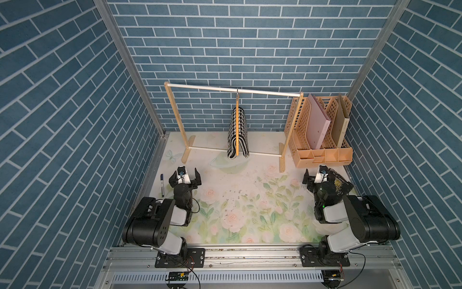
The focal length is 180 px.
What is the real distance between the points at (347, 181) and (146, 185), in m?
1.13
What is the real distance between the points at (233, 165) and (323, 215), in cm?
54.3
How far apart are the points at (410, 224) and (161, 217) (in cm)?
90.9
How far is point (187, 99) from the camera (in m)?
1.06
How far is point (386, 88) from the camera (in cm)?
80.2
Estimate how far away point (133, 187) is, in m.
0.94
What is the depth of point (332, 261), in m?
0.69
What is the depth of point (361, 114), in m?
0.97
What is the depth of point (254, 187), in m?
0.98
